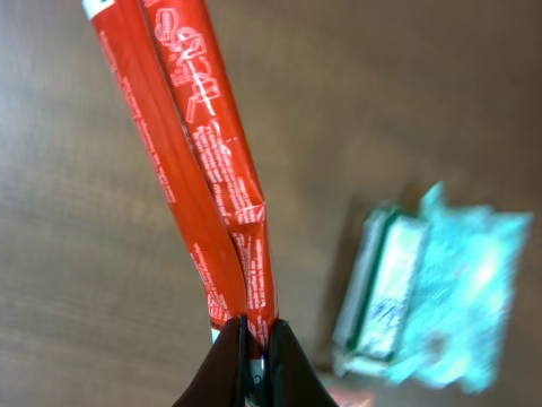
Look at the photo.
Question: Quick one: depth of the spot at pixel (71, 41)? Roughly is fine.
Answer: 215 millimeters

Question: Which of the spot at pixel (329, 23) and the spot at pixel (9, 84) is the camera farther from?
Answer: The spot at pixel (329, 23)

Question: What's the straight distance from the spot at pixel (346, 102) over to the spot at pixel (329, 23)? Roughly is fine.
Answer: 56 millimeters

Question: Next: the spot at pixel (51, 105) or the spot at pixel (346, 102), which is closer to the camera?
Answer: The spot at pixel (51, 105)

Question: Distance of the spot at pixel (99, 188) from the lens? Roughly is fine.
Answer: 219 millimeters

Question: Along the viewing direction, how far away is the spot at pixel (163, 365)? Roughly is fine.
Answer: 228 millimeters

